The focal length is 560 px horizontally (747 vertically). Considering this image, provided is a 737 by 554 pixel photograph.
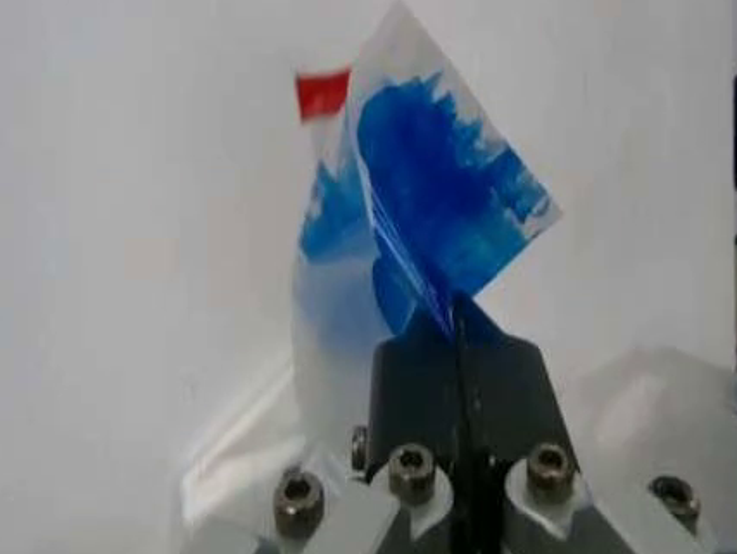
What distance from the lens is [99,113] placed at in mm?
352

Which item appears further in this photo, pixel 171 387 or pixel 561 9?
pixel 561 9

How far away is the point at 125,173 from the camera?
359 mm

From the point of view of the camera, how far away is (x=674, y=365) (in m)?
0.613

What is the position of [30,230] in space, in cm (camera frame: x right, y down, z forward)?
(-19.7, -2.0, 33.7)

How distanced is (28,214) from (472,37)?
0.339 metres

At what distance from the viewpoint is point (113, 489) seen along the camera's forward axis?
359mm

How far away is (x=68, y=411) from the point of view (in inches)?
13.70

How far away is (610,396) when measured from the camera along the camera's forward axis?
0.567 meters

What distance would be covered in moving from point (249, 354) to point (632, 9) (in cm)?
45.6

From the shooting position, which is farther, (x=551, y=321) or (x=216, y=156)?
(x=551, y=321)

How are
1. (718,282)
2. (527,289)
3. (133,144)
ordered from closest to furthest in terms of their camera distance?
(133,144) < (527,289) < (718,282)

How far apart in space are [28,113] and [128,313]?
4.00 inches

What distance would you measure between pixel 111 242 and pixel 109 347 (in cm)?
4.9

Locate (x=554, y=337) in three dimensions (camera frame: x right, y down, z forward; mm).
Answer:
(180, 44, 529)

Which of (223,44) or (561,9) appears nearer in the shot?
(223,44)

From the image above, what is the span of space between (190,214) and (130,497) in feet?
0.471

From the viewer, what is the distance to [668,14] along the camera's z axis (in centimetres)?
58.6

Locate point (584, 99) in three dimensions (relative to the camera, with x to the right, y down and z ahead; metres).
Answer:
(0.208, -0.127, 0.536)

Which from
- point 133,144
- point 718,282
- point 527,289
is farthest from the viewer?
point 718,282

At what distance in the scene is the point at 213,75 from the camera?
1.254 ft

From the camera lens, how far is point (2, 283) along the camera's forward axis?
33.2 centimetres

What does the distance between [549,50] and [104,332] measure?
408 mm
